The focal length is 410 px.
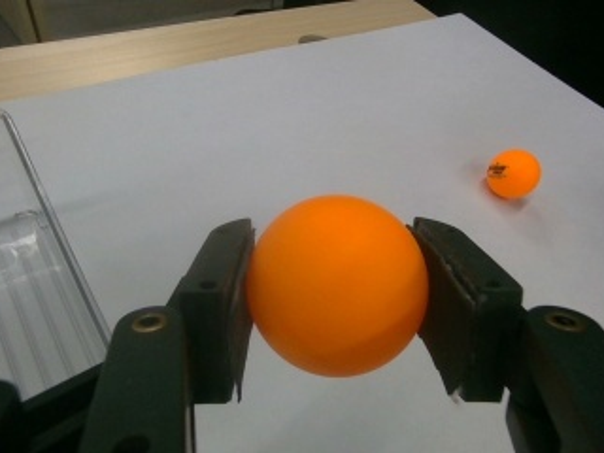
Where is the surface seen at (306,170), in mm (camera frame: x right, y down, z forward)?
(3, -42, 312)

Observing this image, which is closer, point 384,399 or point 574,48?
point 384,399

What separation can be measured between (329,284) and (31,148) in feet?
0.893

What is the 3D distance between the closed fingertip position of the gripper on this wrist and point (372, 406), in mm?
138

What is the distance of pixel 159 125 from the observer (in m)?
0.302

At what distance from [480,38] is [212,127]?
16.40 inches

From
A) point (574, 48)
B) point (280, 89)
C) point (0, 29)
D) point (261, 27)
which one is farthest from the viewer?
point (0, 29)

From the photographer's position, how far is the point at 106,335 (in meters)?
0.197

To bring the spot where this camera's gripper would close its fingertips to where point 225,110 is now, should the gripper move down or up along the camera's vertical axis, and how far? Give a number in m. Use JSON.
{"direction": "up", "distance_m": 0.101}

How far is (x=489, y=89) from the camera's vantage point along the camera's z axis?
0.462 m

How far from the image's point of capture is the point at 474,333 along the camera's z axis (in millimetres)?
62

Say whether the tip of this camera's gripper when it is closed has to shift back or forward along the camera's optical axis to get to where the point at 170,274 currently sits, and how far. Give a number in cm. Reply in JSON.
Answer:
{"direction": "forward", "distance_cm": 11.9}

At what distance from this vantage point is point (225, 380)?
76mm

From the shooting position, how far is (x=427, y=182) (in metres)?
0.339

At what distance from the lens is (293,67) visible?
39.5 centimetres

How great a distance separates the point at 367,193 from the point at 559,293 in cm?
15.6

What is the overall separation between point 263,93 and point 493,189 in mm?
211

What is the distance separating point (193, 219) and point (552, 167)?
344 millimetres

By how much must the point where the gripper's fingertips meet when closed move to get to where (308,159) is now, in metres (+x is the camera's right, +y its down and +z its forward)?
(-0.003, -0.059, 0.207)

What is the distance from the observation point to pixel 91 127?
285mm

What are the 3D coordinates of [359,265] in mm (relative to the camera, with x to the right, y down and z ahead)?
(9, 6, 68)

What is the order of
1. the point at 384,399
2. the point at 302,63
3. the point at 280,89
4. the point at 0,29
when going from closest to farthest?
the point at 384,399
the point at 280,89
the point at 302,63
the point at 0,29

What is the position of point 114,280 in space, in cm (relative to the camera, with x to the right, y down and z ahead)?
(-10.4, 3.0, 22.2)

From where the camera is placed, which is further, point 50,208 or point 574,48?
point 574,48

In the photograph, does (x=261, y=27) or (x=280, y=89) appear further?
(x=261, y=27)

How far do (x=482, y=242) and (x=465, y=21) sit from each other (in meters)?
0.399

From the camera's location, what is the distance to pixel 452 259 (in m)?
0.070
